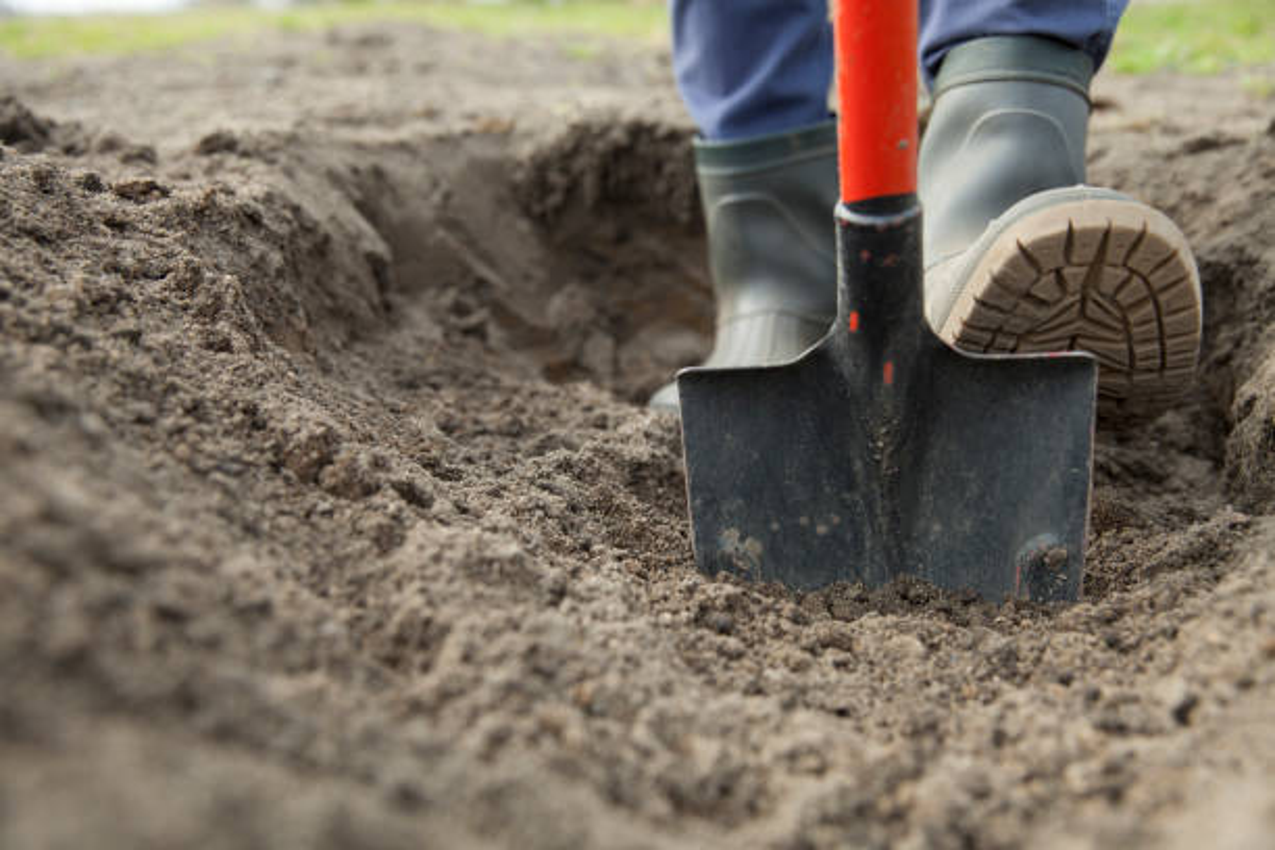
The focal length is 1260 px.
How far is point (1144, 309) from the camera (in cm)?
63.5
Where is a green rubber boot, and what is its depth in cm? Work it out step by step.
Pixel: (1048, 230)
Edges: (948, 55), (1153, 409)
Span in pixels = √((1153 - 948)² + (409 - 55)²) = 409 px
Actual span ≈ 21.4 cm
Depth = focal length · actual span / span in pixels = 1260 · 21.4 / 409 = 65.9 cm
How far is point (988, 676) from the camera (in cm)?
55.2
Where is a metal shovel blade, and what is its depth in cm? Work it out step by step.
Pixel: (894, 446)
Edges: (682, 421), (1090, 471)
Span in pixels = √((1090 - 682)² + (471 - 421)²) = 411 px
Actual span ≈ 20.6 cm
Depth = focal length · actual span / span in pixels = 1260 · 20.6 / 411 = 63.2 cm
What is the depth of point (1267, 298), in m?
0.76
